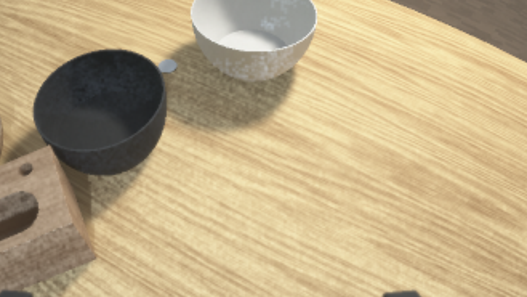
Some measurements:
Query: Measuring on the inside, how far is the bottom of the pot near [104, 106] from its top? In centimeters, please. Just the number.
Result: 4.5
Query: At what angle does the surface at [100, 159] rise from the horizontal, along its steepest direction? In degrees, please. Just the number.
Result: 86
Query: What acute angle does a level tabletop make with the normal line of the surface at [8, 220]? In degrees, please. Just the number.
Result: 0
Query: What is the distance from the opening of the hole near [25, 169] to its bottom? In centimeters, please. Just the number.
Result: 0.8
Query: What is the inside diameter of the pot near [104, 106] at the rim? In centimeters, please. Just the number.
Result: 10.7
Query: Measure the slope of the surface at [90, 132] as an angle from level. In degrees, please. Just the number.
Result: 0
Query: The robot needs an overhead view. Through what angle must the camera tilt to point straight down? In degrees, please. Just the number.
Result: 36
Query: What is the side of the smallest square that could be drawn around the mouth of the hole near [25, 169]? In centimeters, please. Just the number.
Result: 1.1
